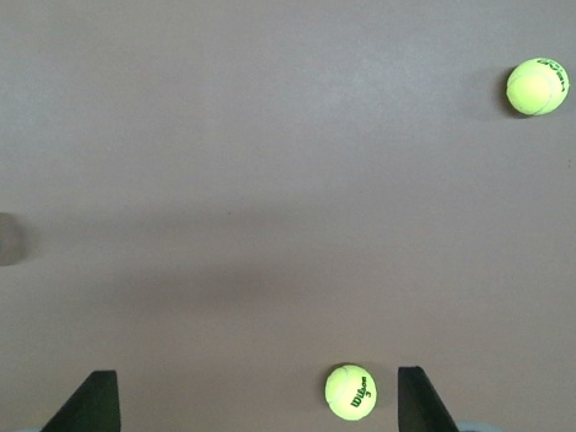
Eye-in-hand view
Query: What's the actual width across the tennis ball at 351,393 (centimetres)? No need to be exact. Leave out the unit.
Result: 7
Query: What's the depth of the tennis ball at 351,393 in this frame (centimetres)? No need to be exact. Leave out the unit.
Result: 62
